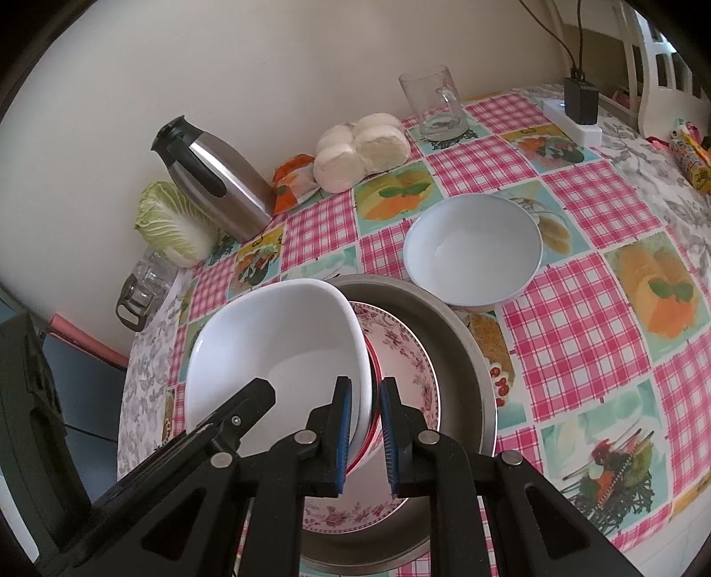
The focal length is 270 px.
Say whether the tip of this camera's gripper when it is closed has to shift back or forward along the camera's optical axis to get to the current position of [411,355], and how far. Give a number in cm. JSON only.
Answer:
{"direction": "forward", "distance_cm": 5.3}

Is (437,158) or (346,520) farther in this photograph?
(437,158)

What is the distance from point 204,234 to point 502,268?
1.786 feet

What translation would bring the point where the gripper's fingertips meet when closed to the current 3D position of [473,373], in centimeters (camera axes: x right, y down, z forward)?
(6.5, -0.1, 1.9)

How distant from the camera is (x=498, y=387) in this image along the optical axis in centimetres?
18.9

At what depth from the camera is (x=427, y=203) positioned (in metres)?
0.303

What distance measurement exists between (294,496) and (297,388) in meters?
0.112

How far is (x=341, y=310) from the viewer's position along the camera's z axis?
0.130 meters

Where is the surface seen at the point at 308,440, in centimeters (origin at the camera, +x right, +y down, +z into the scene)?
(-1.6, 3.8, 7.5)

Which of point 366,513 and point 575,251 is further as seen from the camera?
point 575,251

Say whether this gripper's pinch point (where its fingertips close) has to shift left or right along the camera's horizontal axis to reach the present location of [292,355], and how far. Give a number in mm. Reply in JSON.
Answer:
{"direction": "left", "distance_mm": 45}

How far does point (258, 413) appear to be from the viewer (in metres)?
0.131

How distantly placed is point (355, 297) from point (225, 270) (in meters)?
0.347

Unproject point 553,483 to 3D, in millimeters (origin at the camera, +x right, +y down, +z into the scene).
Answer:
(141, 125, 132)

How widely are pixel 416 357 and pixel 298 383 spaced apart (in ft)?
0.255

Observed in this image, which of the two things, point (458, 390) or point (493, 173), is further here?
point (493, 173)

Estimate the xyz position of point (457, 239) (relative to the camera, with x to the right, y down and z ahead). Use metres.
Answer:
(0.087, -0.066, 0.229)

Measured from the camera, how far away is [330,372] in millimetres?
159

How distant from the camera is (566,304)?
185 mm

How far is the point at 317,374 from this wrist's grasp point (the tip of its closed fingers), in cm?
4.3

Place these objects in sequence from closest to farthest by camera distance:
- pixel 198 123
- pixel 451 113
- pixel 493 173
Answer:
pixel 493 173, pixel 451 113, pixel 198 123

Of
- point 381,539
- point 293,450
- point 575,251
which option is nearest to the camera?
point 293,450

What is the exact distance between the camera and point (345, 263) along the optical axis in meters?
0.323

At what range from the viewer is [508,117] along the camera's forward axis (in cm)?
31.9

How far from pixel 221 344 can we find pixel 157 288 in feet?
1.907

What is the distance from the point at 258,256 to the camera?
1.388ft

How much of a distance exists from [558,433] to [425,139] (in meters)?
0.443
